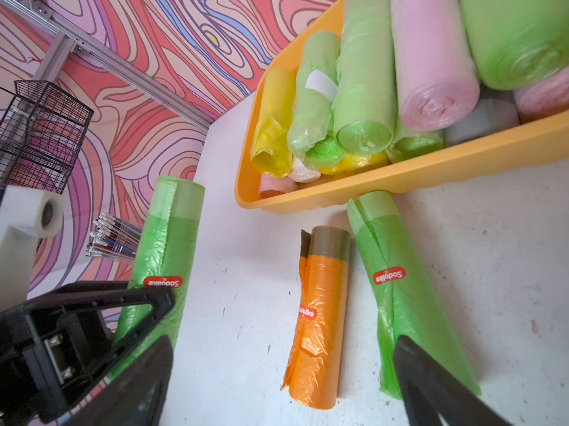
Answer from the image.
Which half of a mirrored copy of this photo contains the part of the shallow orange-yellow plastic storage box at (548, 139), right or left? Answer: left
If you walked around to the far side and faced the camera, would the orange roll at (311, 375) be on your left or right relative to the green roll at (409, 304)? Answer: right
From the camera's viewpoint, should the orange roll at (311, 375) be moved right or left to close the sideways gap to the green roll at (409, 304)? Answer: right
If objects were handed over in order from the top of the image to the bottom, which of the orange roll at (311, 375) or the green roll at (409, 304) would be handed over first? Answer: the green roll
